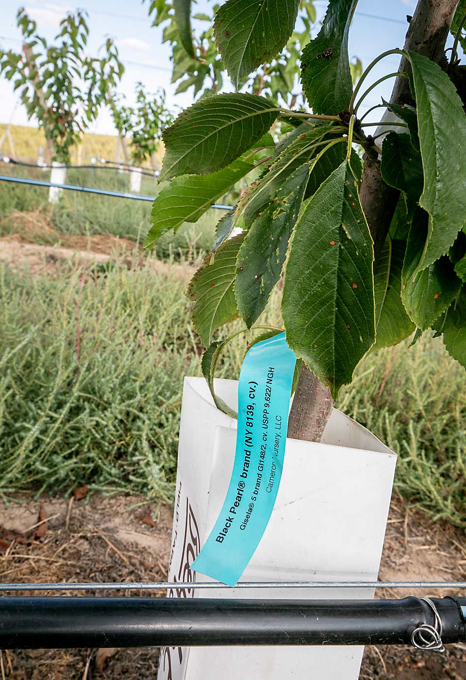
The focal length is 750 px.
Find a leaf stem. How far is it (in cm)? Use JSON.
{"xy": [367, 72], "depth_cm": 42.7}
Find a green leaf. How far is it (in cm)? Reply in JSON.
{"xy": [331, 281], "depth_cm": 37.5}
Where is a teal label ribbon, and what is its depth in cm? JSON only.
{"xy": [251, 462], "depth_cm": 44.7}
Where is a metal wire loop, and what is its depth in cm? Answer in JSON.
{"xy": [428, 632], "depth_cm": 43.0}
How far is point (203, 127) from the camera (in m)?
0.41
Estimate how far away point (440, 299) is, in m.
0.41
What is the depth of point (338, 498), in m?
0.46
